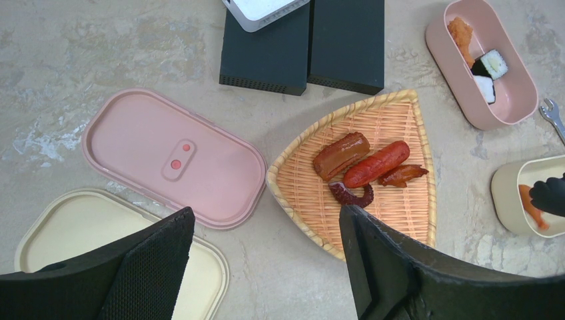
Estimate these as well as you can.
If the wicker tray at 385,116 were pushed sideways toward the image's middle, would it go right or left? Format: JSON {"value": "left"}
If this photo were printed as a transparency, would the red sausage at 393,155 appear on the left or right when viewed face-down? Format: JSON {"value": "left"}
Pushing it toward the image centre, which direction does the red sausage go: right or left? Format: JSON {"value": "left"}
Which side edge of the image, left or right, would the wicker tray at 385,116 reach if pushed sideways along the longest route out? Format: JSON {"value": "left"}
